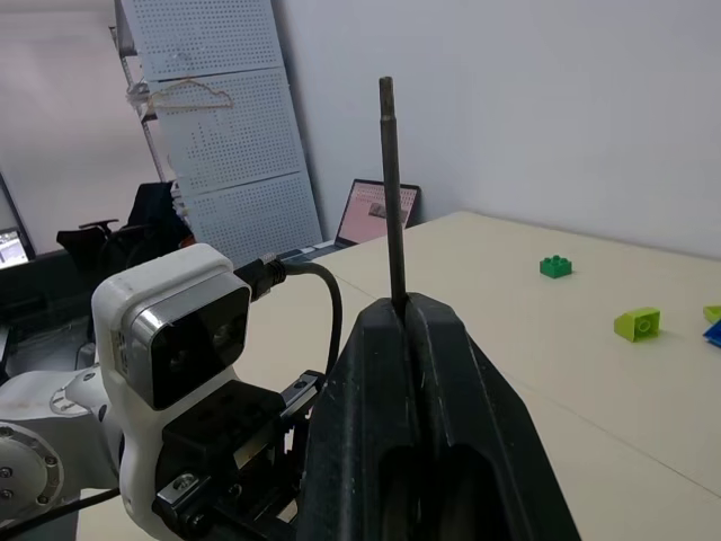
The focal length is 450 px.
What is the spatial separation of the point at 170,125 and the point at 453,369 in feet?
4.648

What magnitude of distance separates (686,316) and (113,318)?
552 mm

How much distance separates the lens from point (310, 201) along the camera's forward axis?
1.502 m

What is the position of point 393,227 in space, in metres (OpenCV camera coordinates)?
(0.010, -0.012, 0.117)

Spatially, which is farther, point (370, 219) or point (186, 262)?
point (370, 219)

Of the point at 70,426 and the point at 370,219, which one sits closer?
the point at 70,426

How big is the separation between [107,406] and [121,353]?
9.0 cm

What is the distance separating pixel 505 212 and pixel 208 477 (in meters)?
0.821

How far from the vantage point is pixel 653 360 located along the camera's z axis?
41.8 cm

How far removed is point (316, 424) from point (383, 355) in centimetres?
1.5

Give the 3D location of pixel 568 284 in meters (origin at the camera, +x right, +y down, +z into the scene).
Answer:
(0.284, 0.015, 0.584)

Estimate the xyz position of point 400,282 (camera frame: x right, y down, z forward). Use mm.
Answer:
(11, 2, 109)

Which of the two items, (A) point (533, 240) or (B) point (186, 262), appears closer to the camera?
(B) point (186, 262)

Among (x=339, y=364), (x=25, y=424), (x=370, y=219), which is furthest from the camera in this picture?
(x=370, y=219)

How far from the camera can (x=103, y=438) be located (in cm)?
20.9

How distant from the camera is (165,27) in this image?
4.004ft

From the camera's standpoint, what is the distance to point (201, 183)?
1.358 m

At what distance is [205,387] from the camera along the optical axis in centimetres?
16.7

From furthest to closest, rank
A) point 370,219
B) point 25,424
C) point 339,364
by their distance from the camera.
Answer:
1. point 370,219
2. point 25,424
3. point 339,364

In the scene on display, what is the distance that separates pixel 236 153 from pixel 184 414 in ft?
4.339

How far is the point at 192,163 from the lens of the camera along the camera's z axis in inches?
52.61

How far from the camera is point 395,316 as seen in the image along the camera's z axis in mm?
85

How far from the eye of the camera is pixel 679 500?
28.8cm
